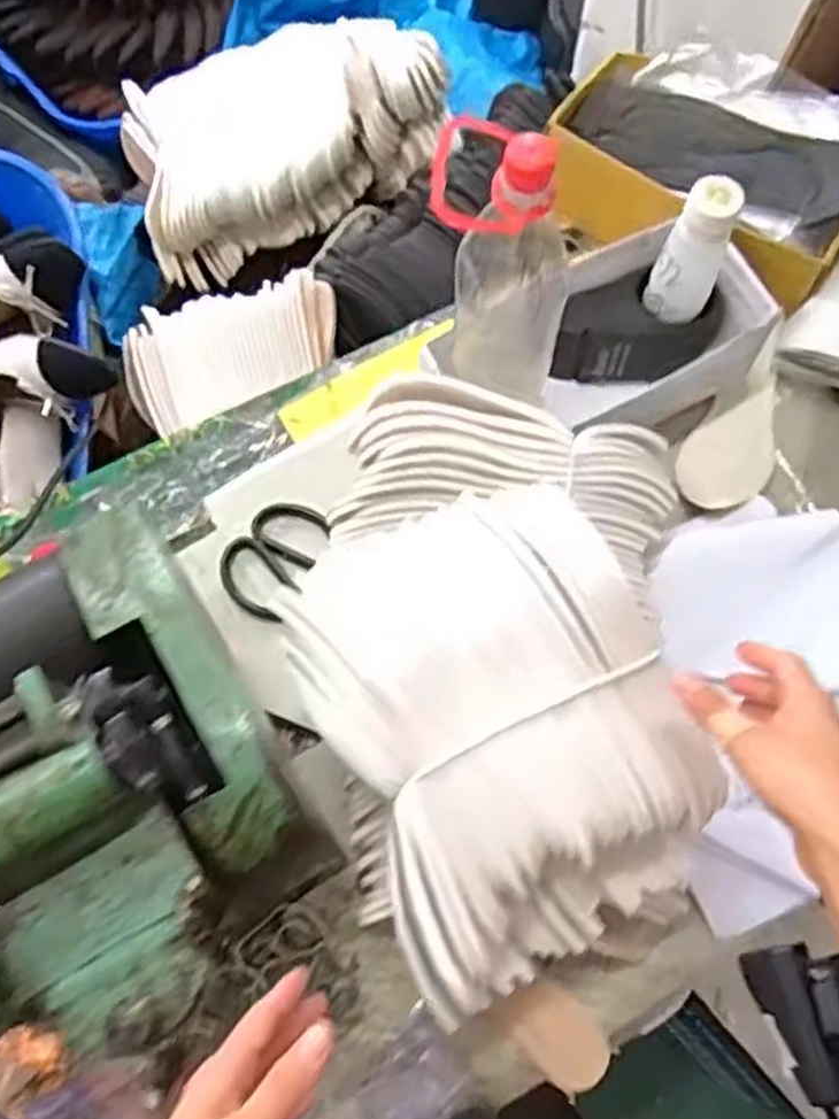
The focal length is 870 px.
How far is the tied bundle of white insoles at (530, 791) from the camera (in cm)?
53.6
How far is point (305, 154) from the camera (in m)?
0.996
